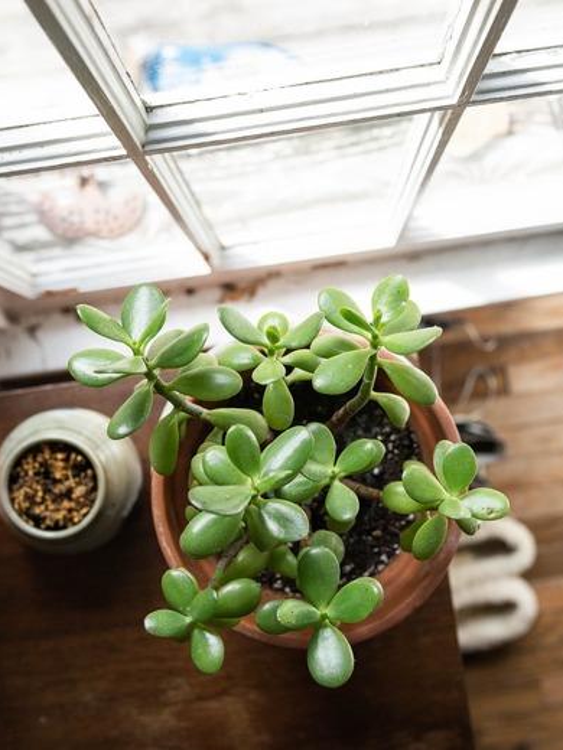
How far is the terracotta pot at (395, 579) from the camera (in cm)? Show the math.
Endpoints: (155, 530), (462, 532)
True size ≈ 30.1 cm
Apparent size = √((462 - 155)² + (532 - 530)²) = 307 px
Focal length ≈ 710 px
Distance from the camera = focal length · true size / apparent size = 710 · 30.1 / 307 = 69.6 cm
